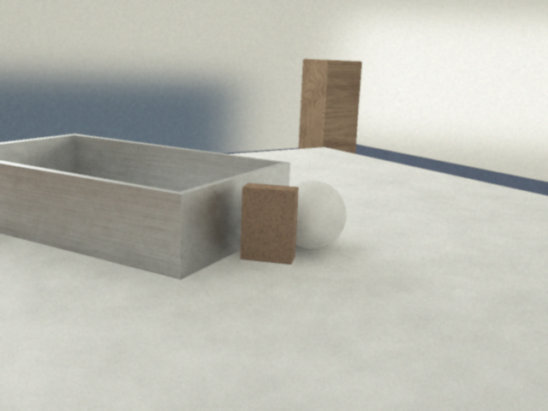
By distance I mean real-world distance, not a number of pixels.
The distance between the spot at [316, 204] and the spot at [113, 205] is 180 mm.
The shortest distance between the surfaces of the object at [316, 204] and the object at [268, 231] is 5 mm.
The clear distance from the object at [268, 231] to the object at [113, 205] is 8 mm.
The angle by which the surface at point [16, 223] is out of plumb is 0°.
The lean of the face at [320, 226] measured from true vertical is 4°.
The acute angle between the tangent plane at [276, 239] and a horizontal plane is 90°.
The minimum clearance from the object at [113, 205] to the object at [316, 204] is 19 mm.
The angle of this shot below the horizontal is 14°.
